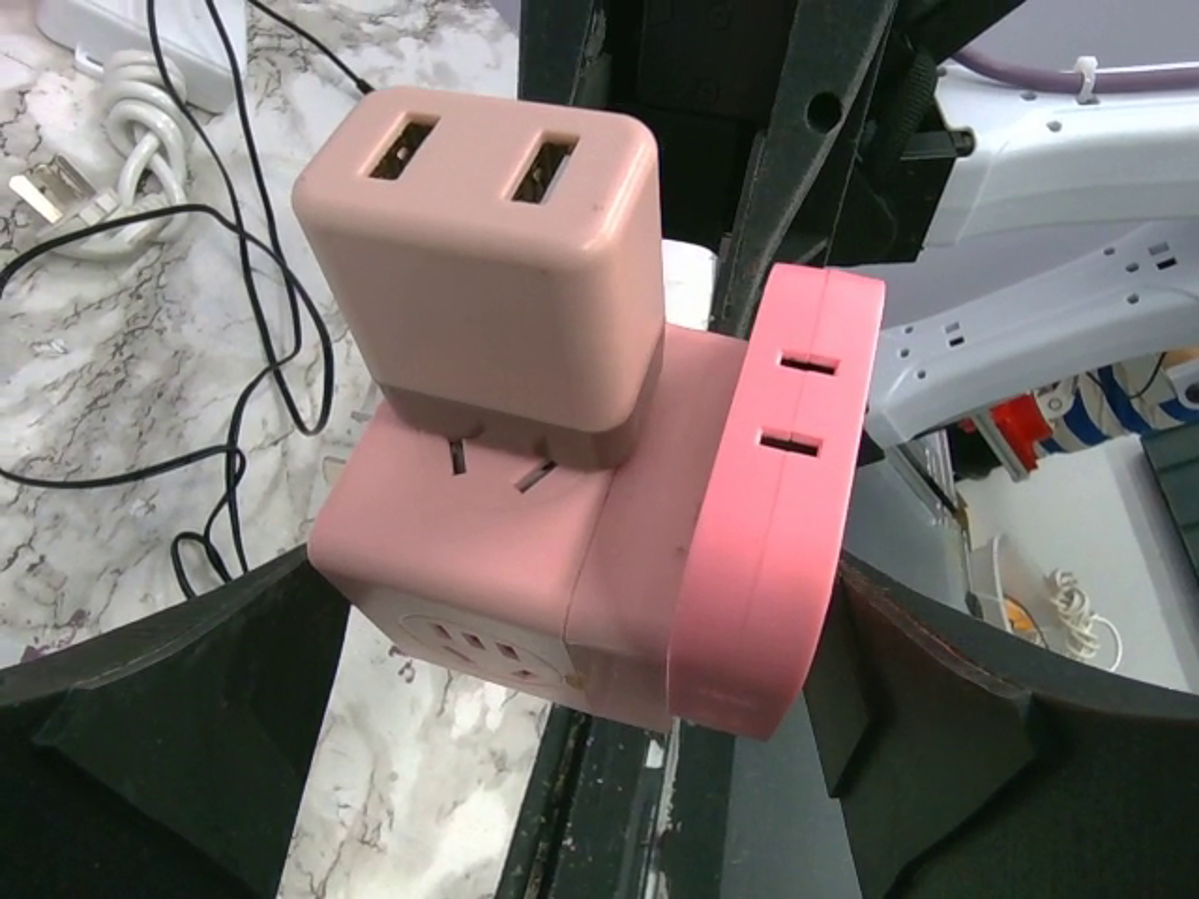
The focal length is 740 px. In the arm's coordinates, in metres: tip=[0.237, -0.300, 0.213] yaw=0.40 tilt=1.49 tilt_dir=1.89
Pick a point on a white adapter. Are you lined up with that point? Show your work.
White adapter: at (98, 29)
Going straight down, the gripper lands at: (209, 725)
Error right in the picture ≈ -0.135 m
Error up in the picture ≈ 0.262 m
Picture right, in the arm's axes = (cos(yaw), sin(yaw)) = (cos(0.40), sin(0.40)) = (0.921, 0.389)
Picture up, in the arm's axes = (-sin(yaw), cos(yaw)) = (-0.389, 0.921)
Move = error right × picture right + error up × picture up = -0.135 × (0.921, 0.389) + 0.262 × (-0.389, 0.921) = (-0.226, 0.189) m
New position = tip + move = (0.237, -0.300) + (-0.226, 0.189) = (0.011, -0.111) m
Length of the move = √((-0.226)² + 0.189²) = 0.295 m
Lined up (within 0.02 m)? 0.295 ≥ 0.02, so no
